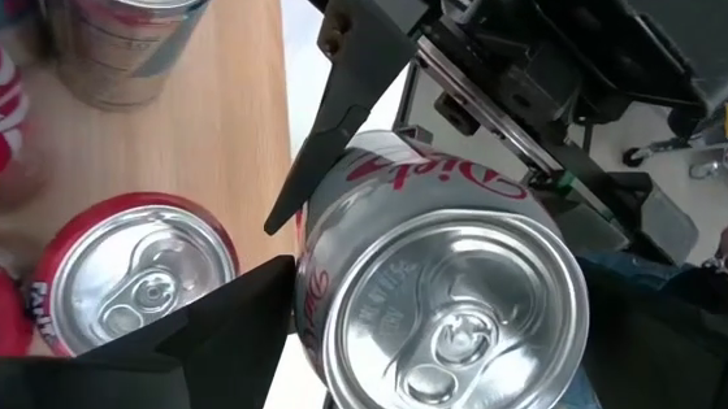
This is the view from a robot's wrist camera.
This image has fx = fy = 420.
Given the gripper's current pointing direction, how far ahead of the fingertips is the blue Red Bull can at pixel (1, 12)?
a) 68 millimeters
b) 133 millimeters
a
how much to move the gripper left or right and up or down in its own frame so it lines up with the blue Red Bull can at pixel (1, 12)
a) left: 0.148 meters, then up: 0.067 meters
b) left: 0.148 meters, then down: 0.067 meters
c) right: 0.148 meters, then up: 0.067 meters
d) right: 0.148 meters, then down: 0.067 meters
a
